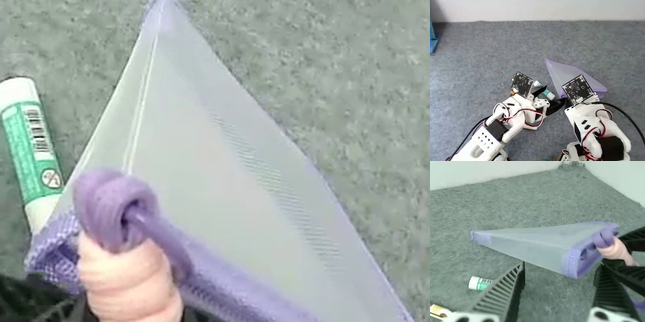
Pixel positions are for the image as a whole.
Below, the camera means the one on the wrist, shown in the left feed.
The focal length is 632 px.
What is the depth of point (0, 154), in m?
0.300
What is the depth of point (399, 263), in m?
0.351
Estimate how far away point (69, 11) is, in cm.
33.9
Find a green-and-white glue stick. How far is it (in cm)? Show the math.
Pixel: (30, 145)
Edges: (11, 159), (54, 148)
Apparent size = √((54 − 11)² + (159 − 148)²) = 44 px
True size ≈ 2.0 cm
Depth = focal length × true size / apparent size = 632 × 2.0 / 44 = 28.7 cm
